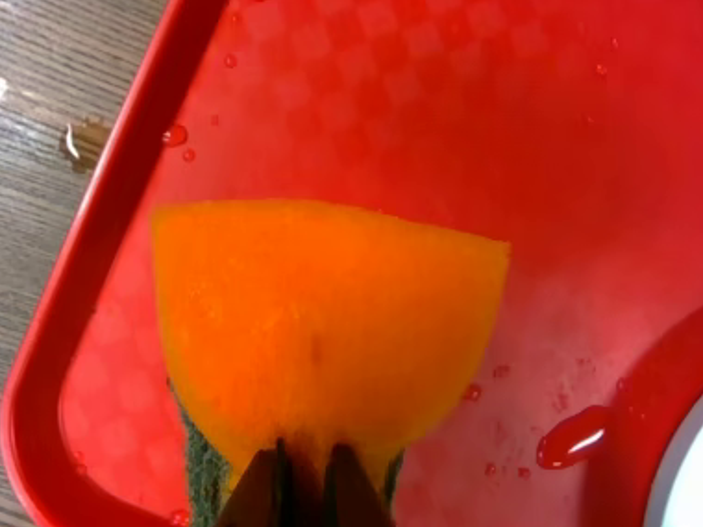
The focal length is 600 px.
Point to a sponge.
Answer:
(326, 320)

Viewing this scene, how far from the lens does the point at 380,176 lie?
0.686ft

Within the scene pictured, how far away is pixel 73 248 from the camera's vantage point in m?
0.177

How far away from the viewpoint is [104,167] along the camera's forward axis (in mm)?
178

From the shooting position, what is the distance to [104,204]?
0.596 ft

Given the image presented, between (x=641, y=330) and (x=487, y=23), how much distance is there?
12.5 centimetres

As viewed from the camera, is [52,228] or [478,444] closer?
[52,228]

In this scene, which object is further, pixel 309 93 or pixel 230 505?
pixel 309 93

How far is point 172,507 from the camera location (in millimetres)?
199

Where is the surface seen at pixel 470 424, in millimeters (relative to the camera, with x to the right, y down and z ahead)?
(42, 58, 218)

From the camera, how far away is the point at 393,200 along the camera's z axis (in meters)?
0.210

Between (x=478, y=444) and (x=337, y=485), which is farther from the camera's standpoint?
(x=478, y=444)

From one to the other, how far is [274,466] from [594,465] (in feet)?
0.593

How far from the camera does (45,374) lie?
0.598 ft

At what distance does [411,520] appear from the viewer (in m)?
0.215

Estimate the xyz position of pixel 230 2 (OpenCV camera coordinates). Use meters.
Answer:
(-0.041, -0.087, 0.198)

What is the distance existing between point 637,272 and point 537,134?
0.063 m

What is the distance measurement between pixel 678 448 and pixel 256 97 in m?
0.198
